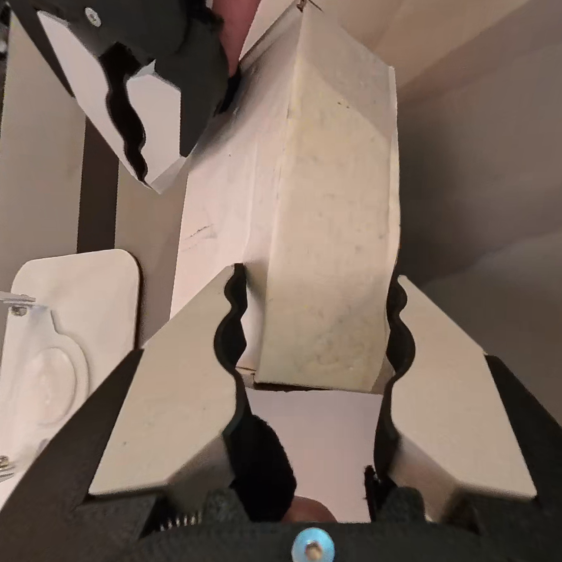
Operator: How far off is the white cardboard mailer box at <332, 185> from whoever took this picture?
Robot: 13.5 centimeters or so.
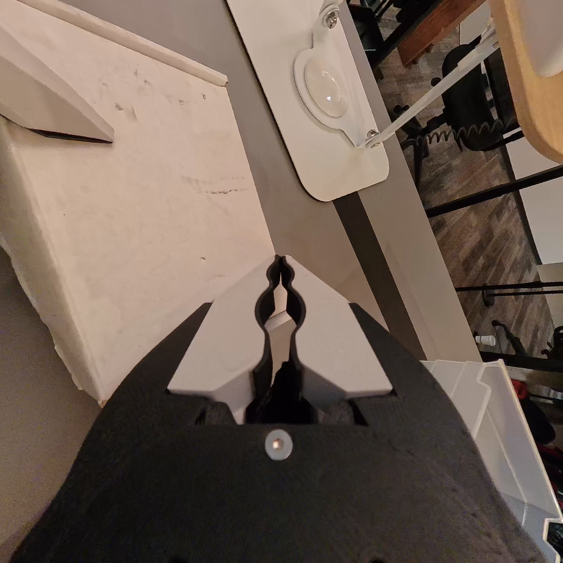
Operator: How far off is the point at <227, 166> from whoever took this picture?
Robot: 14.0 centimeters or so.
